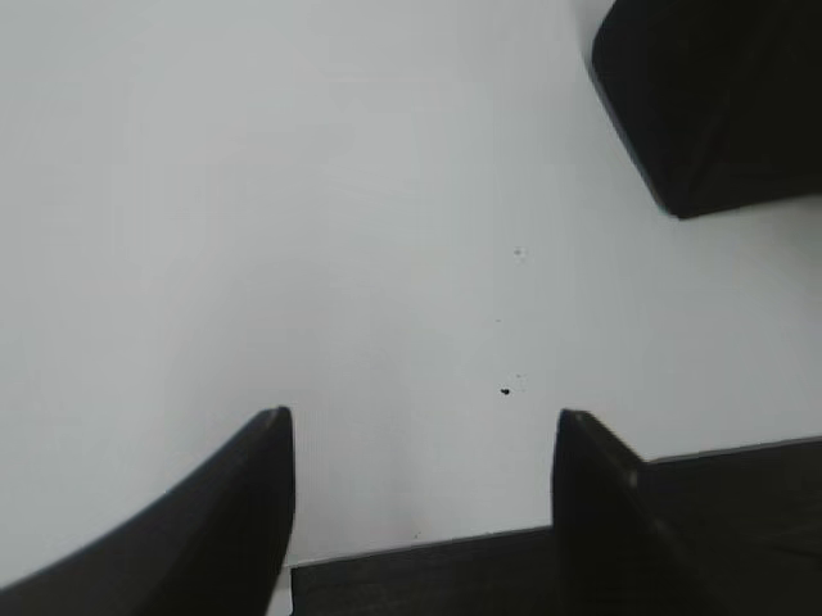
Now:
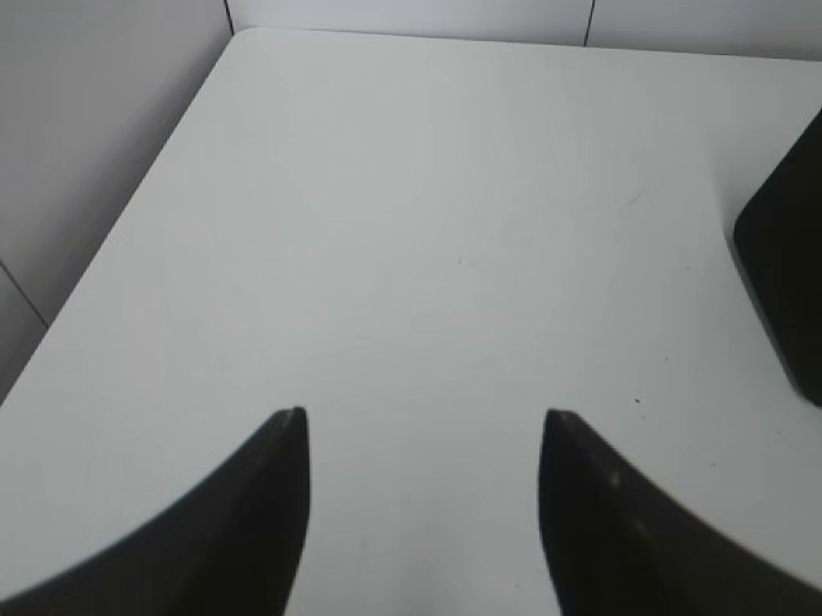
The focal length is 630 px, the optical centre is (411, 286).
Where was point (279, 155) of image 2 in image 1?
[74, 68]
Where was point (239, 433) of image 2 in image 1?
[112, 398]
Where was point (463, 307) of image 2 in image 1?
[325, 205]
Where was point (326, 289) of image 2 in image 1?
[171, 217]
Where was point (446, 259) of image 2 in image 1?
[296, 156]
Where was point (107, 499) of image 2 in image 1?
out of view
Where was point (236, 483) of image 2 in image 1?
on the gripper
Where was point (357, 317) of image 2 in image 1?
[213, 242]
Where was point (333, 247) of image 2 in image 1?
[166, 167]
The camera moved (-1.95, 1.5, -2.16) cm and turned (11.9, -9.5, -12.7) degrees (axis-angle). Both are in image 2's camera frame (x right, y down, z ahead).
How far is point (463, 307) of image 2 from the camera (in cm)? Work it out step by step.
Match in image 1: (325, 205)
Lens distortion: small
With the camera's turn undone = (325, 205) rotated by (-11.9, 9.5, 12.7) degrees = (435, 331)
Shift in x = 435 - 463 = -28 px
Pixels from centre = 435 - 411 = 24 px
Depth = (focal length × move right - pixels from centre × move ahead) / shift = (630 × (-1.95) - 24 × (-2.16)) / (-28) = (-1228.5 - (-51.84)) / (-28) = -1176.66 / (-28) = 42.0 cm
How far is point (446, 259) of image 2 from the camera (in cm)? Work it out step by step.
Match in image 1: (296, 156)
Lens distortion: small
With the camera's turn undone = (296, 156) rotated by (-11.9, 9.5, 12.7) degrees = (419, 279)
Shift in x = 419 - 446 = -27 px
Pixels from centre = 419 - 411 = 8 px
Depth = (focal length × move right - pixels from centre × move ahead) / shift = (630 × (-1.95) - 8 × (-2.16)) / (-27) = (-1228.5 - (-17.28)) / (-27) = -1211.22 / (-27) = 44.9 cm
